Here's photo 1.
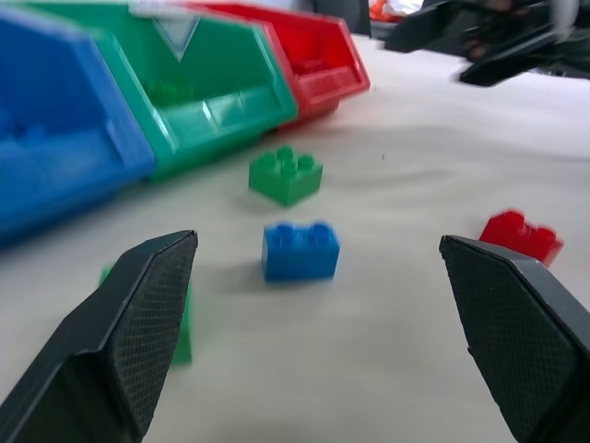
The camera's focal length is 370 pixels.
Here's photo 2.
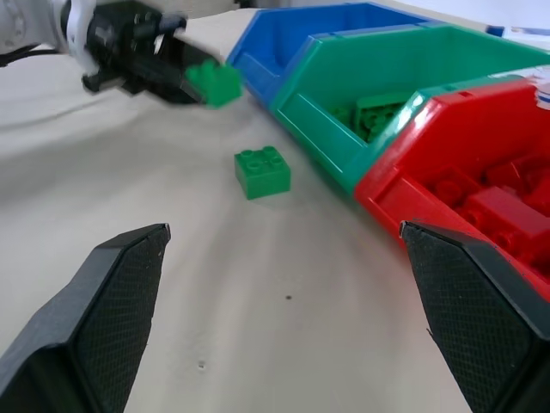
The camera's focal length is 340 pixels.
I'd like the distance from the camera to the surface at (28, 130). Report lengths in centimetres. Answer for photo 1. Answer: 21.4
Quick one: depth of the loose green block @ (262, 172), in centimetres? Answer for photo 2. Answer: 23.2
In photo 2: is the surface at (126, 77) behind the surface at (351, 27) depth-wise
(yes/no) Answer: No
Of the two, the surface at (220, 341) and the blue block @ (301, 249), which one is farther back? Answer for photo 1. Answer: blue block @ (301, 249)
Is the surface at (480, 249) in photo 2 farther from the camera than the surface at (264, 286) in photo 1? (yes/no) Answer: No
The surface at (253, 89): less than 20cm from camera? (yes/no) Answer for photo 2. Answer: No
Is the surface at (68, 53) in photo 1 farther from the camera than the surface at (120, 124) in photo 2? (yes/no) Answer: No
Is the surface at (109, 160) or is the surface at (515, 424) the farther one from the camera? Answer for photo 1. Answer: surface at (109, 160)
